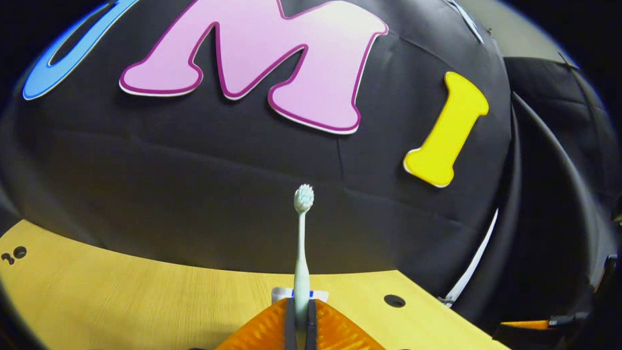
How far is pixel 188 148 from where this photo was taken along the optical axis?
0.25 meters

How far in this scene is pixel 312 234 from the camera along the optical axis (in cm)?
36.1

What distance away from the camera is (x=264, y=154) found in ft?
0.96

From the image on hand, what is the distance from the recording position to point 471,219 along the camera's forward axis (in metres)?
0.54

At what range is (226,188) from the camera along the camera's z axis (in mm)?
290

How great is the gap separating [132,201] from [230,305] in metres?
0.24

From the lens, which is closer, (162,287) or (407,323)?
(162,287)

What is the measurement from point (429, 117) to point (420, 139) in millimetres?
60

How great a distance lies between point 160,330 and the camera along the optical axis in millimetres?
149

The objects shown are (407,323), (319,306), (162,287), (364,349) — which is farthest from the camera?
(407,323)

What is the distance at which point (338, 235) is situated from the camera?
0.38 m

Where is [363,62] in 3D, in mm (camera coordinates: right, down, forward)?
(83, -207, 292)

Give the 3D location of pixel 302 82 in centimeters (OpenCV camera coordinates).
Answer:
(-1.0, -14.5, 27.1)

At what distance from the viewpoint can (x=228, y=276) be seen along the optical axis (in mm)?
325

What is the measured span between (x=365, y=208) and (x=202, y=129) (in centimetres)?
30.6

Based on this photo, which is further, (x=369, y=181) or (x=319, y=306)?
(x=369, y=181)

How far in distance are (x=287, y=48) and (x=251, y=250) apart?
1.205ft
